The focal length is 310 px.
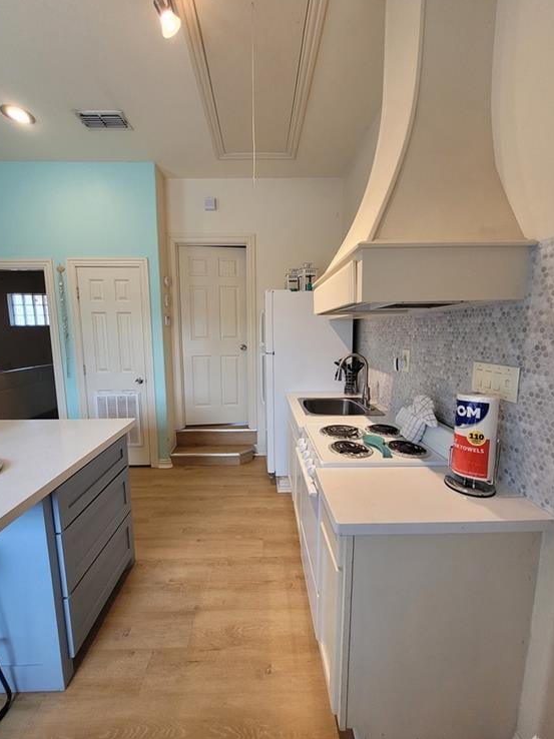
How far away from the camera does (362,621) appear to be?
917 mm

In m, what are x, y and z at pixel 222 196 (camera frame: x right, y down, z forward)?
(-0.56, -1.77, 3.22)

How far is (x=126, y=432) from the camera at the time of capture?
1714 mm

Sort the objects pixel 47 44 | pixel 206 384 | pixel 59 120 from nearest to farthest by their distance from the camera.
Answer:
pixel 47 44 < pixel 59 120 < pixel 206 384

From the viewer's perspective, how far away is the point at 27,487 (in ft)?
3.47

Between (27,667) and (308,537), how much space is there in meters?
1.21

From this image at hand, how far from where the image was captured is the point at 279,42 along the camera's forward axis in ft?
5.54

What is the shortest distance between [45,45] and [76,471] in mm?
2266

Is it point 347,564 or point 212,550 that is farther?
point 212,550

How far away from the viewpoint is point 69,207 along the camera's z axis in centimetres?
297

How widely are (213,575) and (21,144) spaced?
3.64m

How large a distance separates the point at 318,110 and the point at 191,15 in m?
0.98

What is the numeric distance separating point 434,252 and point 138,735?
1.91 meters

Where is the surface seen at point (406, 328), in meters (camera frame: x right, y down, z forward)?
(0.74, -0.23, 1.80)

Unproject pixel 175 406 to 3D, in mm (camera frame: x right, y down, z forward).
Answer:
(-1146, 413, 3523)

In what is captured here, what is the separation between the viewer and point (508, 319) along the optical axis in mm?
1020

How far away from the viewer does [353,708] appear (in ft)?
3.15

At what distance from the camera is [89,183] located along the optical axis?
9.71ft

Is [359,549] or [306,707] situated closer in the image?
[359,549]

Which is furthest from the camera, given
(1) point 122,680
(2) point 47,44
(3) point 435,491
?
(2) point 47,44

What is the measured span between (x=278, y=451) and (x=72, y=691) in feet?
5.80

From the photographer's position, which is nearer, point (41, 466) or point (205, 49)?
point (41, 466)

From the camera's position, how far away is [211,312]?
355cm
